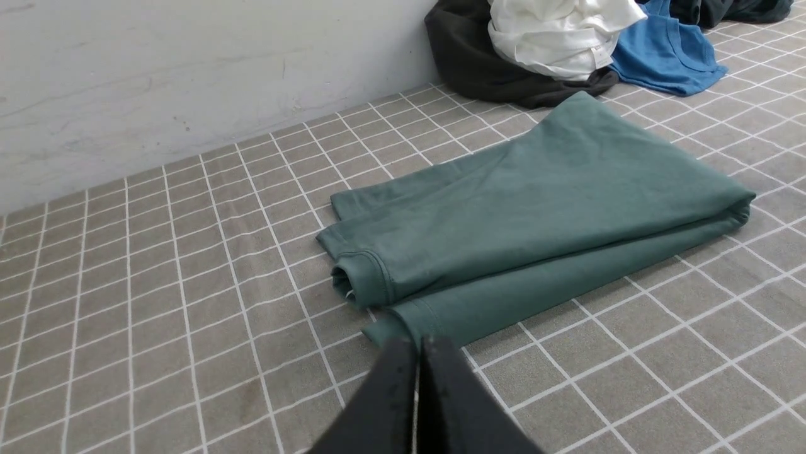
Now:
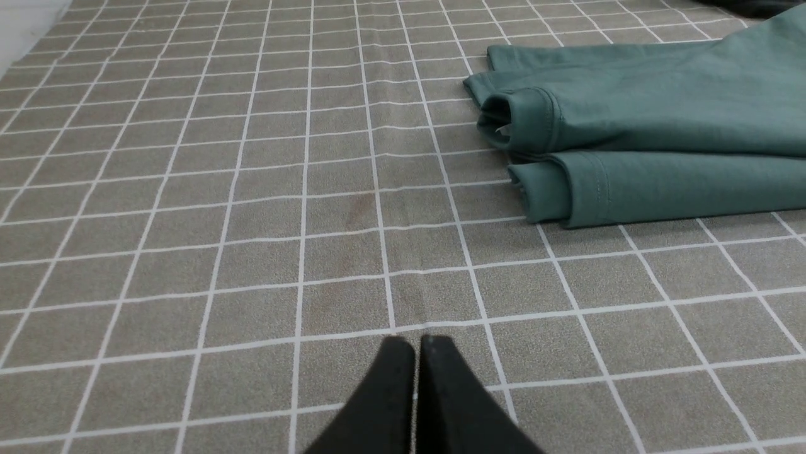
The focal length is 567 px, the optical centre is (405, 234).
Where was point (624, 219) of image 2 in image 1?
[463, 342]
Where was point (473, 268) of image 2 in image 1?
hidden
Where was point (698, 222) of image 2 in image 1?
[519, 325]
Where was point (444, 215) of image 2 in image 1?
[322, 381]
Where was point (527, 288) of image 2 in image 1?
hidden
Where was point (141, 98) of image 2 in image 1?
[24, 338]
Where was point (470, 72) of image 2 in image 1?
[320, 224]
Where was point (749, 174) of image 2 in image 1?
[543, 279]
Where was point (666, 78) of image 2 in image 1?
[469, 206]
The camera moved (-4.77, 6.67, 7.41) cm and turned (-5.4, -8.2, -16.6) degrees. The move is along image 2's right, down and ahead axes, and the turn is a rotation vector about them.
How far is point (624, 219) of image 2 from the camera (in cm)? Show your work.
In image 1: (463, 342)
Lens distortion: small
Without the rotation = (463, 342) rotated by (5.4, 8.2, 16.6) degrees = (518, 314)
Shift in x = 518 - 624 = -106 px
Pixels from centre = 518 - 405 = 113 px
Depth = (focal length * move right - pixels from centre * move ahead) / shift = (567 * (-4.77) - 113 * 7.41) / (-106) = (-2704.59 - 837.33) / (-106) = -3541.92 / (-106) = 33.4 cm
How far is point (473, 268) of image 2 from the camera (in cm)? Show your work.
In image 1: hidden, so can't triangulate
Estimated depth ≈ 31.6 cm
